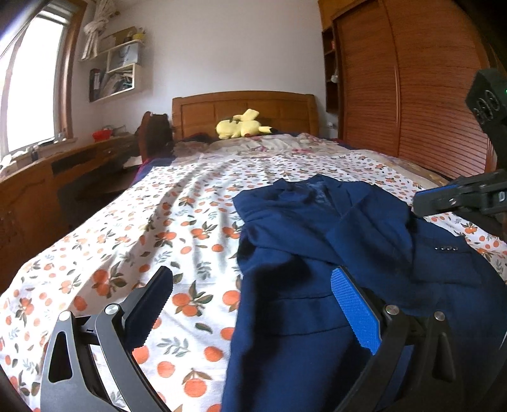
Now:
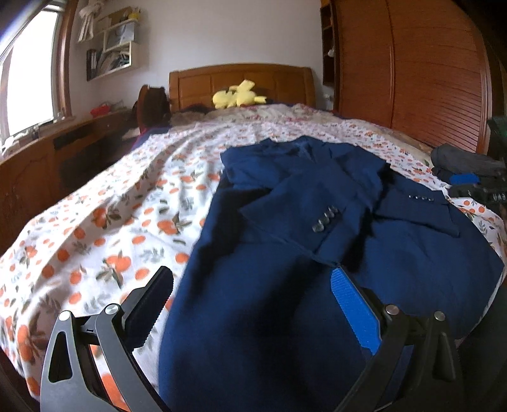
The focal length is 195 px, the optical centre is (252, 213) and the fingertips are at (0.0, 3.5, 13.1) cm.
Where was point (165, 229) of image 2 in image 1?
[182, 307]
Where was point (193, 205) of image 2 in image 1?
[210, 273]
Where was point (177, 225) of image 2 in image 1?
[196, 302]
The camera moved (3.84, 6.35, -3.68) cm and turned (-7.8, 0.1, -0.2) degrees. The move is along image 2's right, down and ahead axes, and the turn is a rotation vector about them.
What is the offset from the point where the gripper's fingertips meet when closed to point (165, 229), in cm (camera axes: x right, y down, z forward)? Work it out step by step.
Same point in image 1: (182, 307)
Lens distortion: too large to triangulate
Depth ~ 26.2 cm
Right of the camera ~ -12.6 cm
Down from the camera ~ 2.3 cm
From the fingertips = (right, down, depth) - fingertips = (-12.6, 2.3, 26.2) - (0.0, 3.5, 13.1) = (-12.6, -1.2, 13.1) cm
Would the fingertips close on that exact spot? no
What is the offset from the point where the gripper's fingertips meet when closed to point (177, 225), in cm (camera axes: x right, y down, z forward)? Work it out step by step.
Same point in image 1: (196, 302)
Lens distortion: too large to triangulate
Depth ~ 27.2 cm
Right of the camera ~ -11.0 cm
Down from the camera ~ 1.8 cm
From the fingertips = (right, down, depth) - fingertips = (-11.0, 1.8, 27.2) - (0.0, 3.5, 13.1) = (-11.0, -1.7, 14.1) cm
Would the fingertips close on that exact spot? no
